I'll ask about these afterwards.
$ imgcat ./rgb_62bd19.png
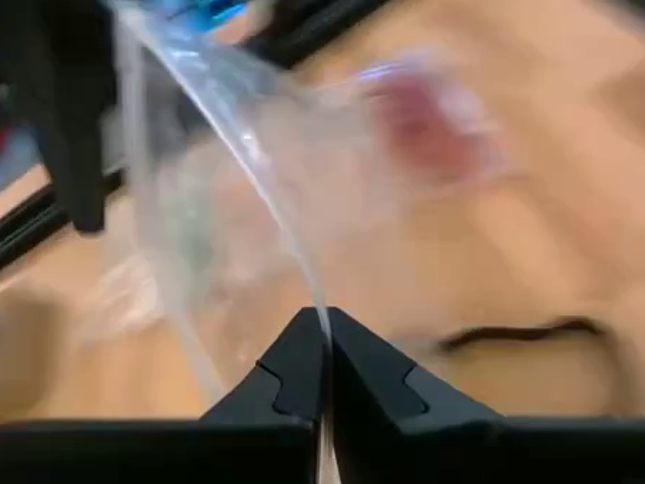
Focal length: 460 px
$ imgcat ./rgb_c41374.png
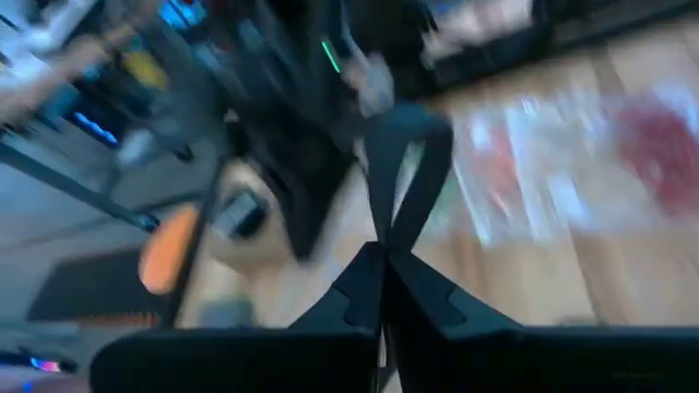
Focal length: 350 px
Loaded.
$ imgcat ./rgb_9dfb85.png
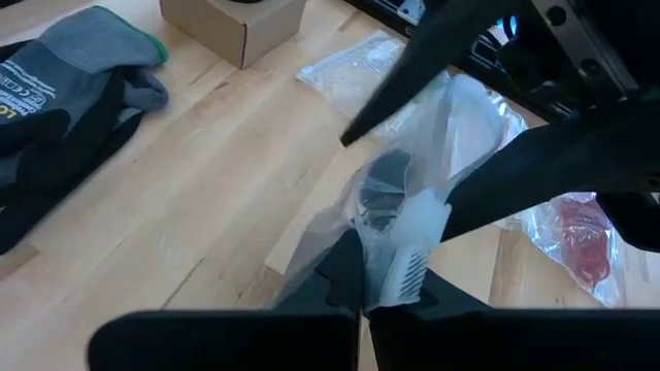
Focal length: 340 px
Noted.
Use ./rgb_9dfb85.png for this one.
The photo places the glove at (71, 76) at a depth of 258 mm.
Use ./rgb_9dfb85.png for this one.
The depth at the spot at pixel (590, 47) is 105 mm.
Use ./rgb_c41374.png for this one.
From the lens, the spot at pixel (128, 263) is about 2200 mm away.
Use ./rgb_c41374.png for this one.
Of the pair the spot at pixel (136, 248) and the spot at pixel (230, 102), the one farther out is the spot at pixel (136, 248).
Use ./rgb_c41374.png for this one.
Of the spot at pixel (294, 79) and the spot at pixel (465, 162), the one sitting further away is the spot at pixel (465, 162).
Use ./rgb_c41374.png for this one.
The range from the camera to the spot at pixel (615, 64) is 385 mm.
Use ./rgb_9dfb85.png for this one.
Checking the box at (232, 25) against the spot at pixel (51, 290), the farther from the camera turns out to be the box at (232, 25).
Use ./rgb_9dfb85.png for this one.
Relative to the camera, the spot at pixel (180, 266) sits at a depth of 227 mm.
